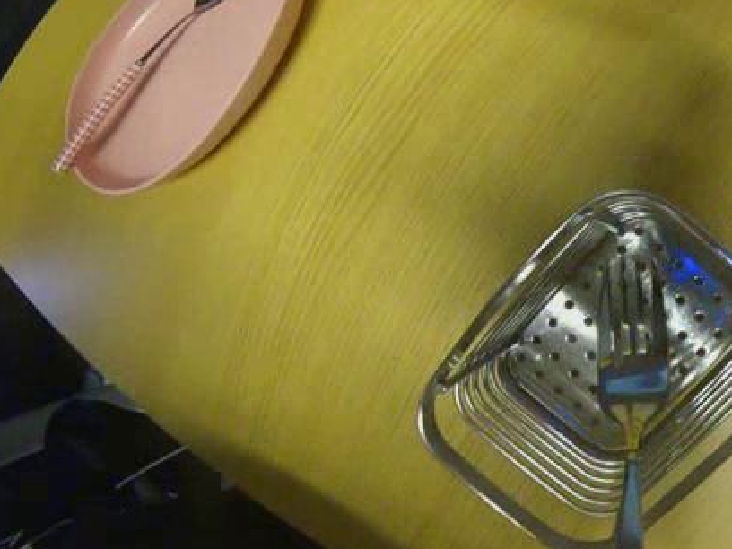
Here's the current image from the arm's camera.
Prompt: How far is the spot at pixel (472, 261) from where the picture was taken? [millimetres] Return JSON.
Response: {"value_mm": 259}

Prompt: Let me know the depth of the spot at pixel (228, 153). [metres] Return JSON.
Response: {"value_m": 0.338}

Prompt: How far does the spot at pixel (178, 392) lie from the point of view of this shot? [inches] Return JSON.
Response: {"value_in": 14.8}

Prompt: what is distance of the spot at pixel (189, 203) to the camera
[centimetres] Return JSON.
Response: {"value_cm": 35.6}

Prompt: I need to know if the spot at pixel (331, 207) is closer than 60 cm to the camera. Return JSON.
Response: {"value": true}

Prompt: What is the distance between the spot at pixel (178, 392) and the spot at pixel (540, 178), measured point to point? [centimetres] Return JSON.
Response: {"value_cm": 27.0}

